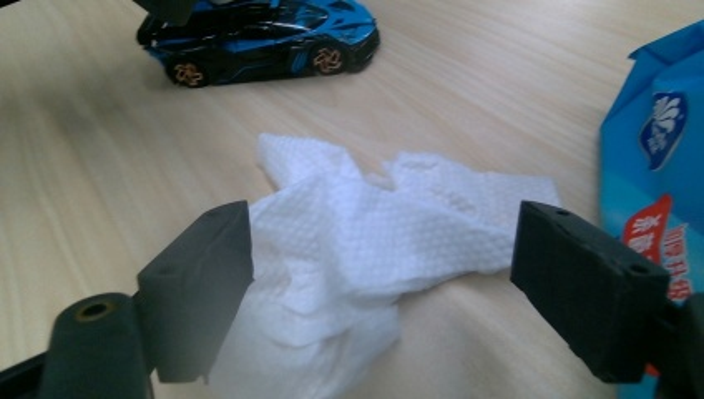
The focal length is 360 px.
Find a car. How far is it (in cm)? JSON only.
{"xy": [244, 40], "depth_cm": 22.0}
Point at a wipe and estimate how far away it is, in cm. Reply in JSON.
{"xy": [362, 238], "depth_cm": 12.7}
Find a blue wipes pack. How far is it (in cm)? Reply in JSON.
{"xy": [651, 201], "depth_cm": 12.1}
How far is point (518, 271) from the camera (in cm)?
8.9
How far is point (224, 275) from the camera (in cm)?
7.8
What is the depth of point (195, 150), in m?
0.203
